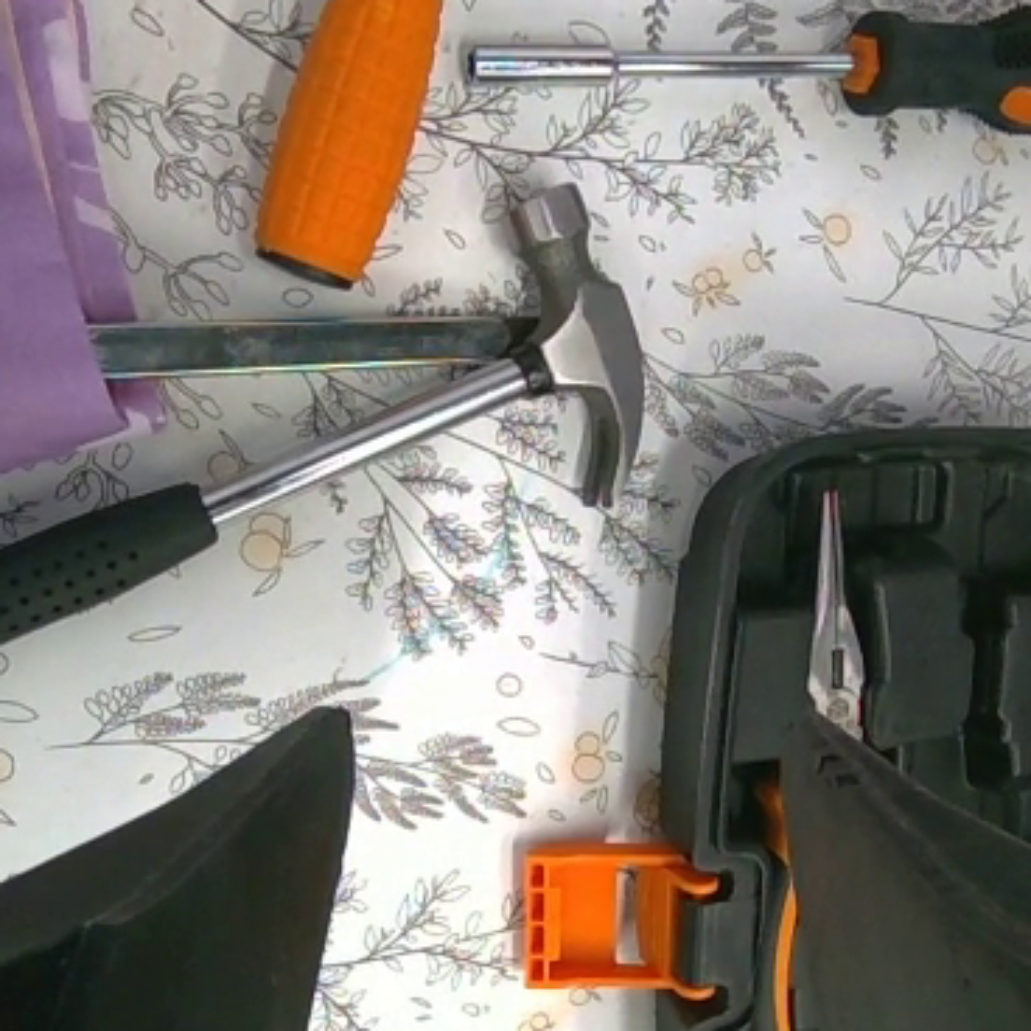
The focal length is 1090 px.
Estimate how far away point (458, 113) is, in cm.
25.0
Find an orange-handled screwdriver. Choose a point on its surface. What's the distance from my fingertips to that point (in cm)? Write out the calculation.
Where the fingertips would meet: pixel (561, 736), depth ≈ 14.9 cm
Orange-handled screwdriver: pixel (368, 65), depth ≈ 21.4 cm
Ahead = object depth − fingertip depth = 21.4 − 14.9 = 6.5 cm
Right of the fingertips ≈ -4.0 cm
Down from the fingertips ≈ -12.4 cm
Straight-line distance = √(ahead² + right² + down²) = √(6.5² + (-4.0)² + (-12.4)²) = 14.6 cm
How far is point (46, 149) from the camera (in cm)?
20.6
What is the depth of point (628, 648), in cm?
28.6
